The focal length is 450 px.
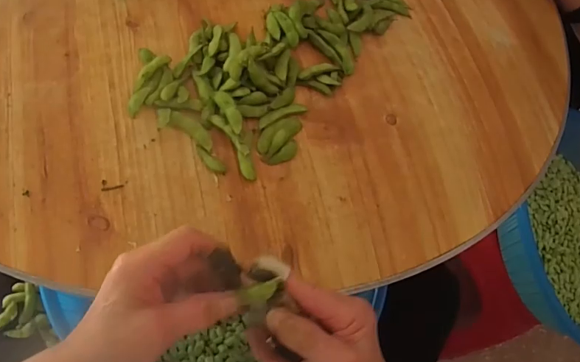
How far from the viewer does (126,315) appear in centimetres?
24.8

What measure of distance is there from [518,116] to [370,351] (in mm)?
372

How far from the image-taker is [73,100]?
39.3 cm

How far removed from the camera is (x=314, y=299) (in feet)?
0.955

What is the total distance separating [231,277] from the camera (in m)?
0.300

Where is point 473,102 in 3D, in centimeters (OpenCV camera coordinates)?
(21.5, -9.6, 49.1)

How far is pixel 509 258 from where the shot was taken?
684mm

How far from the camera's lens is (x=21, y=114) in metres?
0.378

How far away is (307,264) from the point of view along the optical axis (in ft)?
1.248

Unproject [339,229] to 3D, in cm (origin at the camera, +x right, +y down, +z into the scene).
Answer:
(4.4, 4.1, 39.7)

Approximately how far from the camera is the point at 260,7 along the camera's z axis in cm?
47.8

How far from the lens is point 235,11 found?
47.0cm

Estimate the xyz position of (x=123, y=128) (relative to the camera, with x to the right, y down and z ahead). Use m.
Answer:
(-0.148, -0.051, 0.392)
